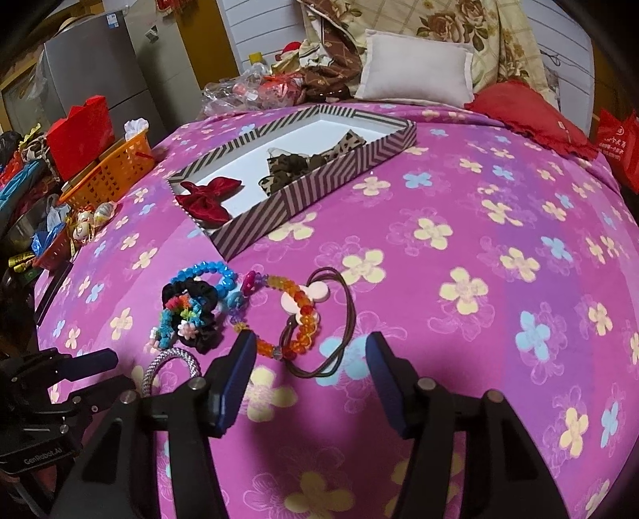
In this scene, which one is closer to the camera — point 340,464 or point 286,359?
point 340,464

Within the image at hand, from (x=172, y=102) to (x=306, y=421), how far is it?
1.954 m

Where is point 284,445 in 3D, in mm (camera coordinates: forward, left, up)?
(117, 14, -101)

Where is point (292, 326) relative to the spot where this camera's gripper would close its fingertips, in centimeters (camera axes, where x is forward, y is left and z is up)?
(3.7, 1.2, 0.0)

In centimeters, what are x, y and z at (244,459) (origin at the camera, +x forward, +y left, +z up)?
(11.4, 3.9, -11.3)

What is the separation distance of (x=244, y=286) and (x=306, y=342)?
6.9 centimetres

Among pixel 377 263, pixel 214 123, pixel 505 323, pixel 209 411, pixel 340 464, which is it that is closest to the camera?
pixel 209 411

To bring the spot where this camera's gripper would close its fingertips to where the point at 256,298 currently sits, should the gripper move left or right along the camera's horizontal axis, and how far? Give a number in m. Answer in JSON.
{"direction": "left", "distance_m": 0.042}

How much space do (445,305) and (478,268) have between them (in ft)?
0.162

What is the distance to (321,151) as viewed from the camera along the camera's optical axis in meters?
0.333

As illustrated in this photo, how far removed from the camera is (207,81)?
1018 mm

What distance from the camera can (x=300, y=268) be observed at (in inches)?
7.91

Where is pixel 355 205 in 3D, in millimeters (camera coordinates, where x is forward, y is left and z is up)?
(240, -48, 70)

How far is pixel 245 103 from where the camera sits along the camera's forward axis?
0.761 metres

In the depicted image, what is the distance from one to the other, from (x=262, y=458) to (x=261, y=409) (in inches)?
1.31

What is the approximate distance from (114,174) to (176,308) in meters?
0.553

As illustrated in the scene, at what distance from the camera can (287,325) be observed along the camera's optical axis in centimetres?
16.7

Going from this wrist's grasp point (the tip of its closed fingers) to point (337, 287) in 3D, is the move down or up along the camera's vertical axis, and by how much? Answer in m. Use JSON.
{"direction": "up", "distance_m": 0.026}

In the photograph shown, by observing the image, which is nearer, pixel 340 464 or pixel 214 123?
pixel 340 464

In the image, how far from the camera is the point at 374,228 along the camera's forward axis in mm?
214

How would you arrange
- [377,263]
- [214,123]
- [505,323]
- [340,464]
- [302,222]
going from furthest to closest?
[214,123] → [302,222] → [377,263] → [505,323] → [340,464]

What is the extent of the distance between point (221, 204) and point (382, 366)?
0.278 metres

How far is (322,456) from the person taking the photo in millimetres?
110

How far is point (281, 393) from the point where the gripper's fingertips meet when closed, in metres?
0.044

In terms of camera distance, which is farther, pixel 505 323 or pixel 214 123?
pixel 214 123

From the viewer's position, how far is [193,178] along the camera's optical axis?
1.149 feet

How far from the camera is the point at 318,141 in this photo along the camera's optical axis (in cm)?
36.1
